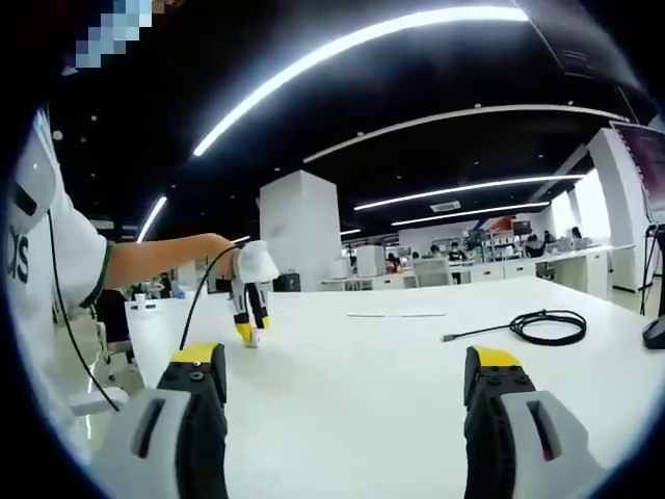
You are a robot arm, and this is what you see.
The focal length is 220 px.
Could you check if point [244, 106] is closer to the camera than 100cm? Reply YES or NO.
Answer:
NO
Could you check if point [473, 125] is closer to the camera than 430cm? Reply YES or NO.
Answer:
YES
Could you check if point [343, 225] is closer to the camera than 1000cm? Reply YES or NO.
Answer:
YES
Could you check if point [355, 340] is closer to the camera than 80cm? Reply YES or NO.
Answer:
YES
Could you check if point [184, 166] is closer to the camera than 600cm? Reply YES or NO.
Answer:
YES
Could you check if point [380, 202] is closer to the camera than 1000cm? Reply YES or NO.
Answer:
YES
